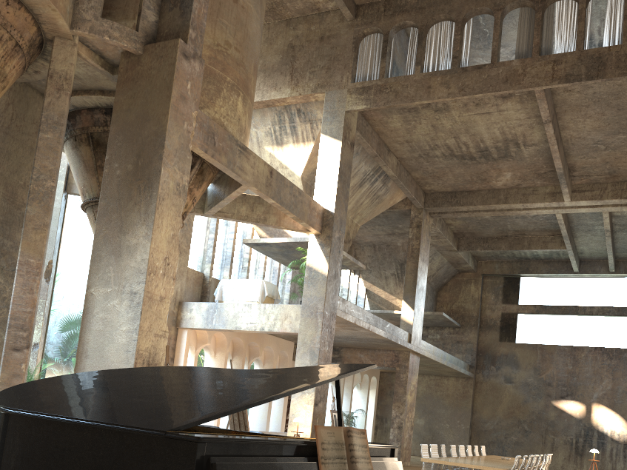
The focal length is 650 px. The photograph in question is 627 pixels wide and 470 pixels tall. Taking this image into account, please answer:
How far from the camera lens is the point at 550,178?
20.6 meters

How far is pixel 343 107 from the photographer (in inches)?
655

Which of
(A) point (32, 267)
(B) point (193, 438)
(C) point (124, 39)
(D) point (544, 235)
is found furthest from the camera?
(D) point (544, 235)

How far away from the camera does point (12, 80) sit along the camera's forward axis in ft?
32.3

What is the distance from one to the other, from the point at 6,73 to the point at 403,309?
50.3 feet

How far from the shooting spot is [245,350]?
19.9 metres

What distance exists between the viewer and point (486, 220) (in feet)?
82.2

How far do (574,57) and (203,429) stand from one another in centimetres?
1389

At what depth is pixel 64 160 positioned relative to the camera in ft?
48.7

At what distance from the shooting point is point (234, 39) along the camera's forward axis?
42.3ft

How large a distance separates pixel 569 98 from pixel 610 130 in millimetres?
2109

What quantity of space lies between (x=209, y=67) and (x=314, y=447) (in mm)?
11053

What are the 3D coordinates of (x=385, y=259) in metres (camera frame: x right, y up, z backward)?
(3.09, -1.07, -28.25)

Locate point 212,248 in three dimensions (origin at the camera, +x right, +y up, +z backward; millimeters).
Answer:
(-2919, -396, -19023)

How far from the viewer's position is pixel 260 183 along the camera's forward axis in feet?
44.0

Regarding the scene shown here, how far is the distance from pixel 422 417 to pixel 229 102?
2137 centimetres

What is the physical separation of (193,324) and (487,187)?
10789 millimetres

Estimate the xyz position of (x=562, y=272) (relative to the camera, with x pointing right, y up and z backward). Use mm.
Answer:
(11025, -1687, -29075)

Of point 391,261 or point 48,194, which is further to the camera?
point 391,261

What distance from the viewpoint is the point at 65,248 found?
51.7m

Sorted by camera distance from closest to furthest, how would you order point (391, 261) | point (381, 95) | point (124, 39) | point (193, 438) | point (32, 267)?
point (193, 438) → point (32, 267) → point (124, 39) → point (381, 95) → point (391, 261)

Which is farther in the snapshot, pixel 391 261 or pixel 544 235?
pixel 391 261

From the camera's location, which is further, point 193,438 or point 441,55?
point 441,55
